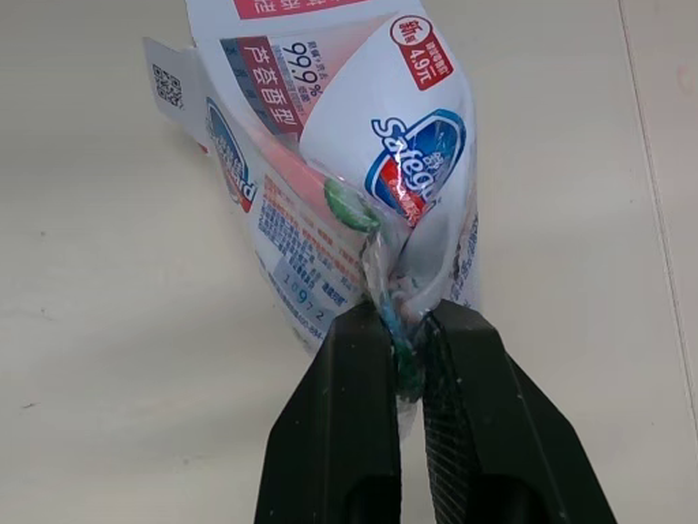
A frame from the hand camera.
front-most of the spot at (47, 321), the spot at (295, 139): The spot at (295, 139)
closest between the spot at (386, 370) and the spot at (89, 461): The spot at (386, 370)
the spot at (161, 431) or the spot at (255, 47) farther away: The spot at (161, 431)
the spot at (295, 139)–the spot at (255, 47) distance: 0.02 m
